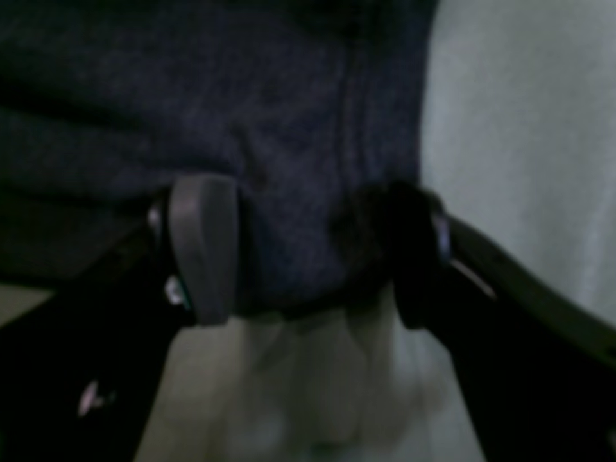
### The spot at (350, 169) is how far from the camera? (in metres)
About 0.110 metres

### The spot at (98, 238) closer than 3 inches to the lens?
No

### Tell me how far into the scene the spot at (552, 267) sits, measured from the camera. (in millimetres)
About 115 millimetres

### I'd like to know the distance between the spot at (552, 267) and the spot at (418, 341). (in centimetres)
About 5.0 centimetres

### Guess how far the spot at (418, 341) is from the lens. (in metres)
About 0.119 metres

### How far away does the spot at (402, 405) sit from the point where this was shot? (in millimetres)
About 118 millimetres

